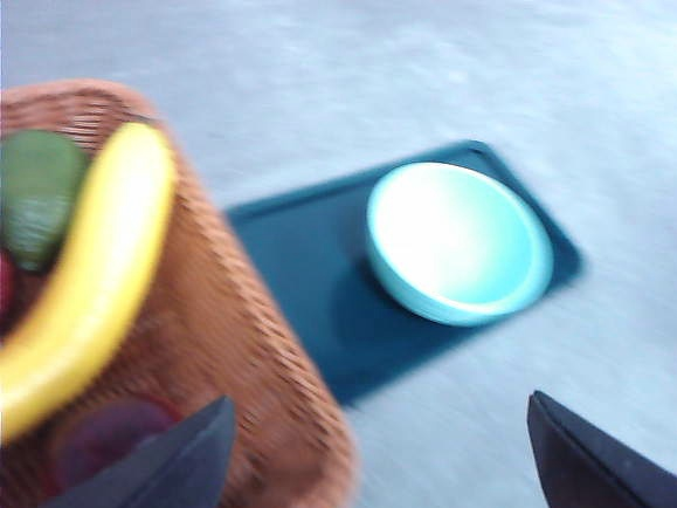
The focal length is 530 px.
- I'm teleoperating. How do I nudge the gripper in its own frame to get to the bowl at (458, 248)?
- 2.2 inches to the right; 1.9 inches down; 11.2 inches forward
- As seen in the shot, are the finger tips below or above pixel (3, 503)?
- Above
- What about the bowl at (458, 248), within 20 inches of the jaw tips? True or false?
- True
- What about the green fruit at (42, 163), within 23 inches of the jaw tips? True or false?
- True
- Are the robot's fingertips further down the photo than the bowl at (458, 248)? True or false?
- True
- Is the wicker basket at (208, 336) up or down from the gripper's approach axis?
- Down
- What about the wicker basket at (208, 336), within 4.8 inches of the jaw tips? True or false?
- False
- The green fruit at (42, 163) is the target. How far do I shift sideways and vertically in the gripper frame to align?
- 7.1 inches to the left; 1.2 inches up
